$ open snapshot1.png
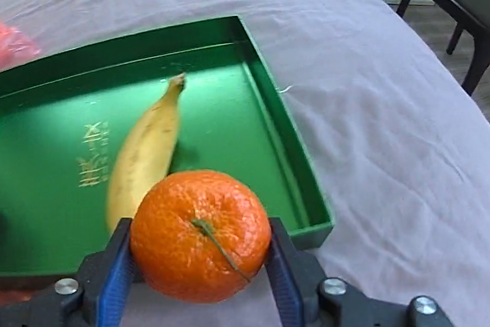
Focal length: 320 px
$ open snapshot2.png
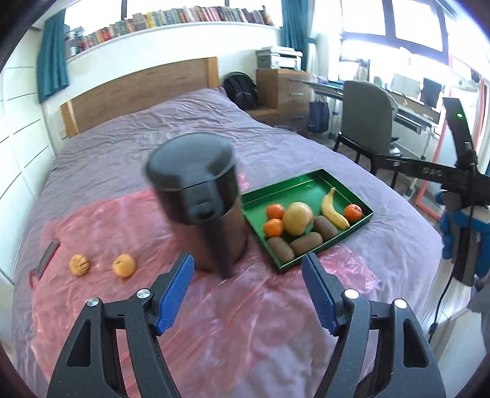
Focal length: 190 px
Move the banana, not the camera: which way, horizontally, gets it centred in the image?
Left.
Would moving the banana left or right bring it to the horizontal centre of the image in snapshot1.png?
Right.
